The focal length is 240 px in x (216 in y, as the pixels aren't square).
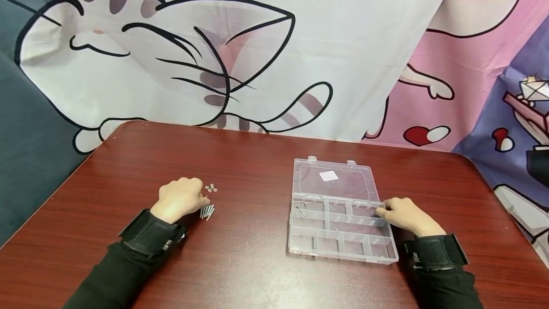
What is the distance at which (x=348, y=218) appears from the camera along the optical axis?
0.506 meters

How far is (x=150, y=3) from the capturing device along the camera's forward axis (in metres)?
0.473

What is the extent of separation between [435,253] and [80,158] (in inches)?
29.58

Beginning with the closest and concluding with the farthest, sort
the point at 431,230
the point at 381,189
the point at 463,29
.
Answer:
the point at 431,230 → the point at 463,29 → the point at 381,189

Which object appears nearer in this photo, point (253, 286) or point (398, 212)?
point (253, 286)

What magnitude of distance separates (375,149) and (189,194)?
554mm

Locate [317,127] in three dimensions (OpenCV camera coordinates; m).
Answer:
(0.119, -0.085, 0.674)

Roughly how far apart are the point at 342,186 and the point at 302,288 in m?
0.470

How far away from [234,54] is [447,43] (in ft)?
1.430

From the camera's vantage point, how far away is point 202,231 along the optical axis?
474mm

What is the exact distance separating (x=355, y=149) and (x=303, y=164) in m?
0.203

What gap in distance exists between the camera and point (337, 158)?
0.693 meters

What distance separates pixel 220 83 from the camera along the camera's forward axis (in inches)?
23.41

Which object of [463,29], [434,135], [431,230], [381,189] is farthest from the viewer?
[434,135]

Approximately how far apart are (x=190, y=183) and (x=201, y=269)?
0.168 m

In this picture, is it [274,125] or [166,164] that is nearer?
[166,164]

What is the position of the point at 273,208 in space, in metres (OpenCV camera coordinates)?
(-0.001, 0.126, 0.521)

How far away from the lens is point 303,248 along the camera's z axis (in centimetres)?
46.3

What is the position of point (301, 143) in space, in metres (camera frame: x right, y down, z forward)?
(0.081, -0.035, 0.712)

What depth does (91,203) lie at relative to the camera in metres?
0.506

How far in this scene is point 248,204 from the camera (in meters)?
0.526

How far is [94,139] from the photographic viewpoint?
2.001ft

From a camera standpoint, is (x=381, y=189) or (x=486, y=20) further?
(x=381, y=189)
